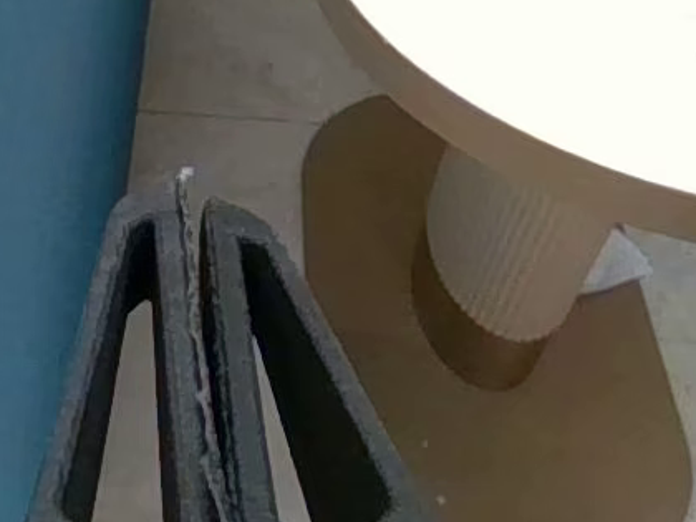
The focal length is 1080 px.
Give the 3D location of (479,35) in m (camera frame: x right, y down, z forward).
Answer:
(0.042, -0.078, 0.391)

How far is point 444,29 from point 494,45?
0.02m

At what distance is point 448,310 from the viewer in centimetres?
117.5

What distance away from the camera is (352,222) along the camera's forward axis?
131.2 cm

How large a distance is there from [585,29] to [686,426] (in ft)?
2.98

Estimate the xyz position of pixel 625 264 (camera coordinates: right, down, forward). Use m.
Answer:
(0.302, 0.005, 1.331)

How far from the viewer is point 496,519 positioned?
109.4cm

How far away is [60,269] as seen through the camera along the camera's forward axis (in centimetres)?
63.3

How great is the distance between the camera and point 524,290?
110.1 centimetres

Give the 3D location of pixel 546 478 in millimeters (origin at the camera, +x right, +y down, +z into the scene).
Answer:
(186, 216, 1138)

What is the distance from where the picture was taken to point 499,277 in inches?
43.35

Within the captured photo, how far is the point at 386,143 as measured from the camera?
4.632 feet

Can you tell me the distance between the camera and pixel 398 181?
1371 mm

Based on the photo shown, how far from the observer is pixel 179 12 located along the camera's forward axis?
1539 mm
